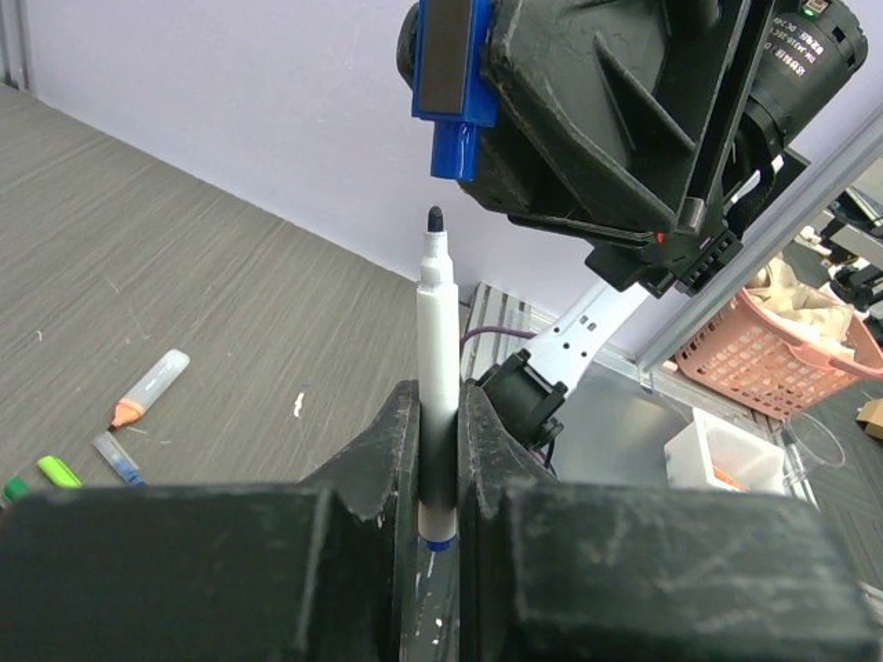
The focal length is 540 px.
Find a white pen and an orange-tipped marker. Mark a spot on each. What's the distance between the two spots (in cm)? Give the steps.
White pen: pixel (436, 288), depth ≈ 11.3 cm
Orange-tipped marker: pixel (163, 373), depth ≈ 51.3 cm
Gap in the image plane ≈ 26.9 cm
Depth gap = 51.3 - 11.3 = 40.0 cm
Distance = √(gap in the image plane² + depth gap²) = √(26.9² + 40.0²) = 48.2 cm
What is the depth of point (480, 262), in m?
0.828
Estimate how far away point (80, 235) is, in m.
0.601
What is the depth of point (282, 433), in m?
0.538
